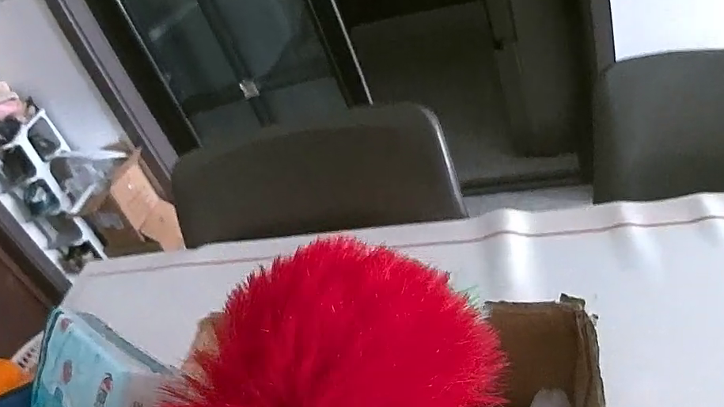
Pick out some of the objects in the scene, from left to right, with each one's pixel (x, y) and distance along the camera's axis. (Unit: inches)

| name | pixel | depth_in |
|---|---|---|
| cardboard box | [130, 216] | 64.7 |
| dark gray chair | [366, 166] | 20.6 |

